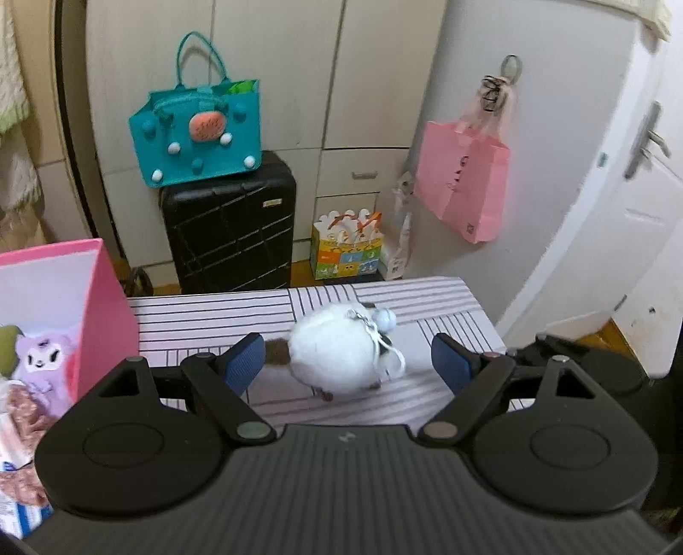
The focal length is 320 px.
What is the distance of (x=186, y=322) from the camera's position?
0.911 ft

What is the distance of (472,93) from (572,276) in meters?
0.603

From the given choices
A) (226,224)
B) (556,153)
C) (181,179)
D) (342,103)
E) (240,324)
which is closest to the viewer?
(240,324)

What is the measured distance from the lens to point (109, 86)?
0.553 metres

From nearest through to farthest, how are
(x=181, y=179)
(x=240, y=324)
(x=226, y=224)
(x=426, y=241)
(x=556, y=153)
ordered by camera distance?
(x=240, y=324) < (x=556, y=153) < (x=181, y=179) < (x=226, y=224) < (x=426, y=241)

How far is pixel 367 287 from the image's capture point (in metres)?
0.356

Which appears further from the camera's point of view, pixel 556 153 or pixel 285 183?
pixel 285 183

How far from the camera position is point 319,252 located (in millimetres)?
1137

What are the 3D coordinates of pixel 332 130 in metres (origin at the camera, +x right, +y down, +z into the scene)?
(-0.038, -0.417, 0.941)

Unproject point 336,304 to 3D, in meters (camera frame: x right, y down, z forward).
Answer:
(-0.007, 0.031, 0.244)

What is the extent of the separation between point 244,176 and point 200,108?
0.696 ft

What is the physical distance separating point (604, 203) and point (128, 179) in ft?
4.163

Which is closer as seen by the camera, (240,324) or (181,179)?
(240,324)

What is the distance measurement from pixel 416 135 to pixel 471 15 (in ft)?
1.599

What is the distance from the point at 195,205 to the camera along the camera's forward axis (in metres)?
0.682

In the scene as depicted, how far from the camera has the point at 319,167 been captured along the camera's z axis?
101.8 centimetres

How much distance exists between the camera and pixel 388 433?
0.055m

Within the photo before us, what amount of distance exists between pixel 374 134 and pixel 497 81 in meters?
0.465

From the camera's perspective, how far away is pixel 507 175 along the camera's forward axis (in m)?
0.710

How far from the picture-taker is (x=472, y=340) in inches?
12.80

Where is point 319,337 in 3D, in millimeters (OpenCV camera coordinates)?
(-19, 53, 225)

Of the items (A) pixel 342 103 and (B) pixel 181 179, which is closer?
(B) pixel 181 179

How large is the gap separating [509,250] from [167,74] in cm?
99.4
